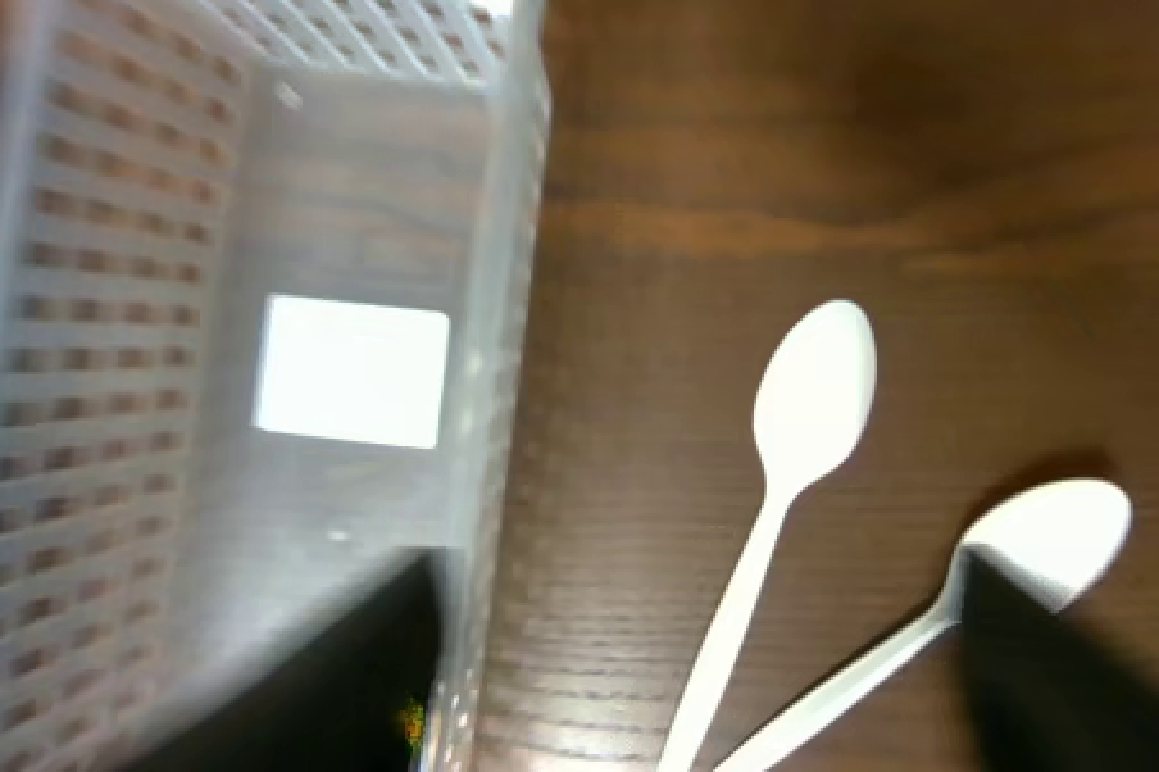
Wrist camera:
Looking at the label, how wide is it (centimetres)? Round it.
~6 centimeters

